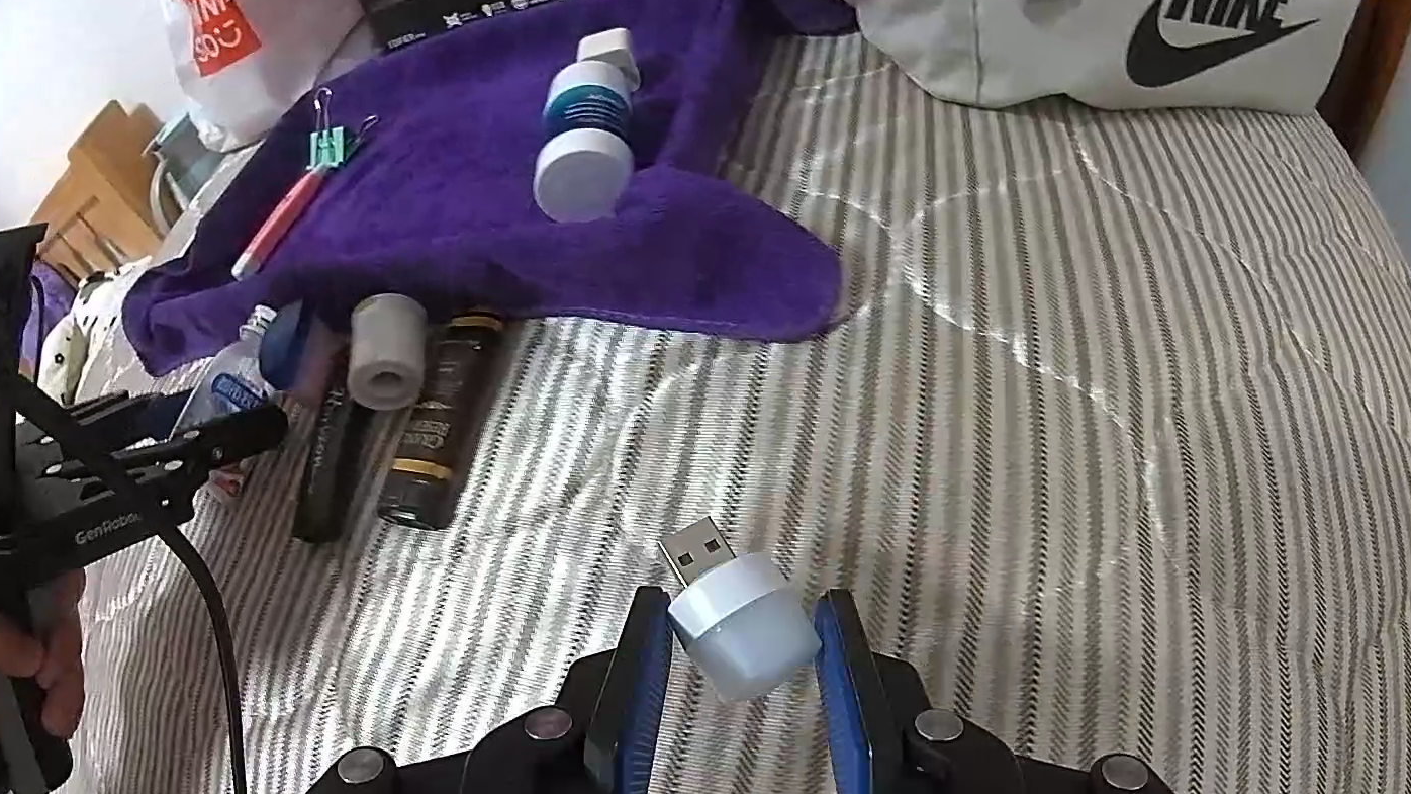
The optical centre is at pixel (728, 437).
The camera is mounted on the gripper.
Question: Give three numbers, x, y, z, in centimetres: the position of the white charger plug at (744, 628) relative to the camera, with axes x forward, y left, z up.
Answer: (10.4, 0.0, -3.1)

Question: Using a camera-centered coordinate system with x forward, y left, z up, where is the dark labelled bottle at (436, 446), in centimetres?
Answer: (17.7, 9.6, 0.0)

